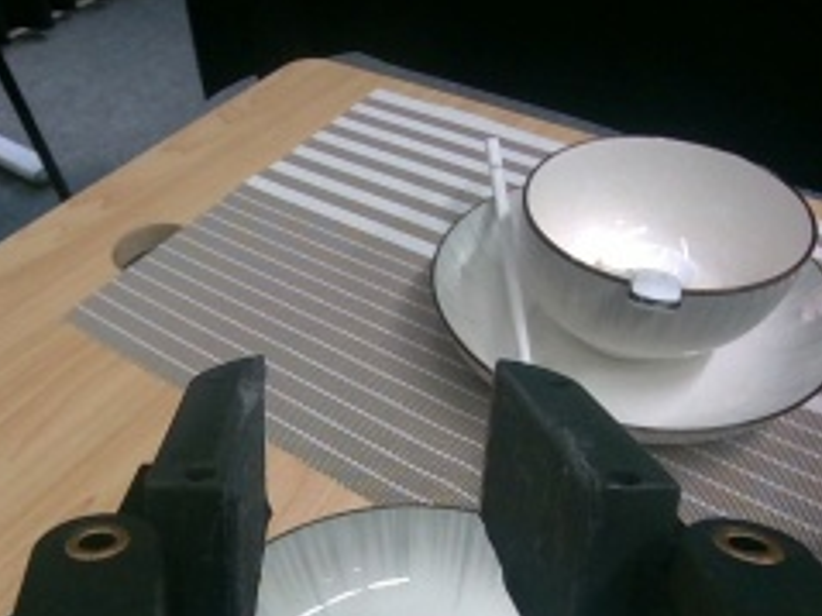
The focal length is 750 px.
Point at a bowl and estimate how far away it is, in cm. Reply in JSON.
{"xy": [665, 242], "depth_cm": 35.0}
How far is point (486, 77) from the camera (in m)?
1.420
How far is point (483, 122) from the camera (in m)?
0.507
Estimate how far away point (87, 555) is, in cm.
6.9
